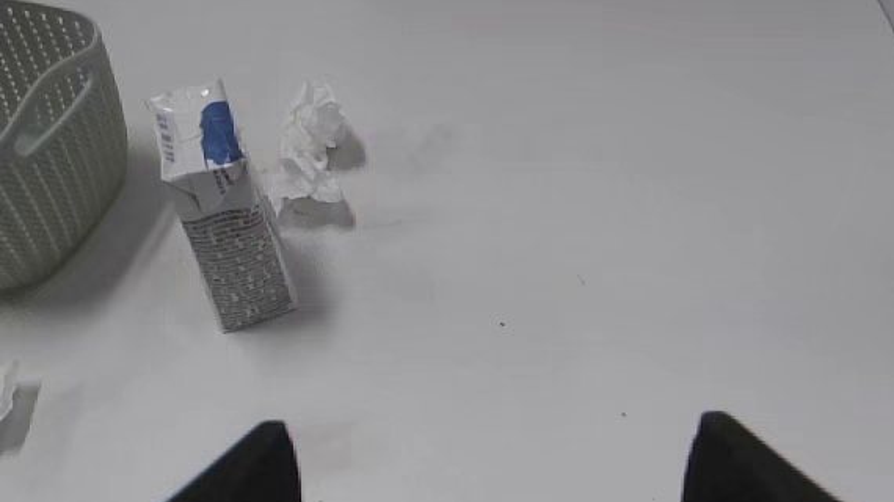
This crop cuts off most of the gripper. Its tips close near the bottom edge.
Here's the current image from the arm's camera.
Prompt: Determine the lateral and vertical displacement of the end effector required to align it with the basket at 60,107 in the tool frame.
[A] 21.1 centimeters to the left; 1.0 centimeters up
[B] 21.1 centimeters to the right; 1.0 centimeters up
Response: [A]

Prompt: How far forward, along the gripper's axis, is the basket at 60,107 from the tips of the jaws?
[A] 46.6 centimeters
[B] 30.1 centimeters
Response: [B]

